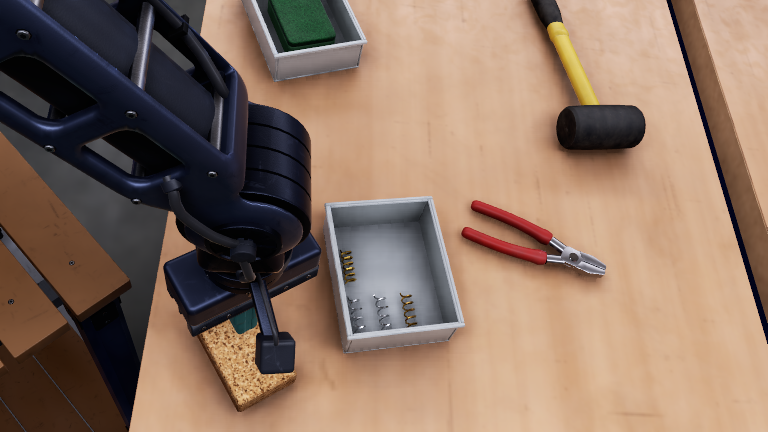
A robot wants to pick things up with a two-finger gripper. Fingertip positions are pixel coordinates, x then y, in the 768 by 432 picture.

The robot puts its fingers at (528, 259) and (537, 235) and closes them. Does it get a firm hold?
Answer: No

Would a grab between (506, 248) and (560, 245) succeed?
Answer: No

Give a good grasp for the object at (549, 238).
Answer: [[526, 271], [539, 224]]

